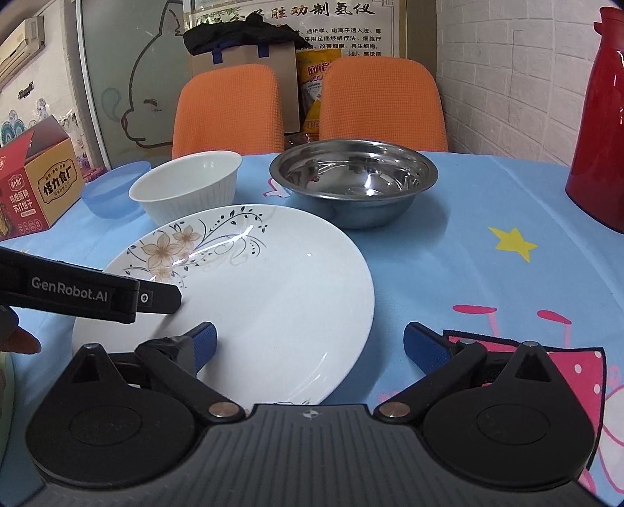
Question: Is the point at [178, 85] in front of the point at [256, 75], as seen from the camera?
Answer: no

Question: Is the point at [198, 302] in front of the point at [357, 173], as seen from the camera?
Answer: yes

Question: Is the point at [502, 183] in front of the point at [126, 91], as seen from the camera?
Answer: yes

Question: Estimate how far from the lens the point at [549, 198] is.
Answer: approx. 10.9 in

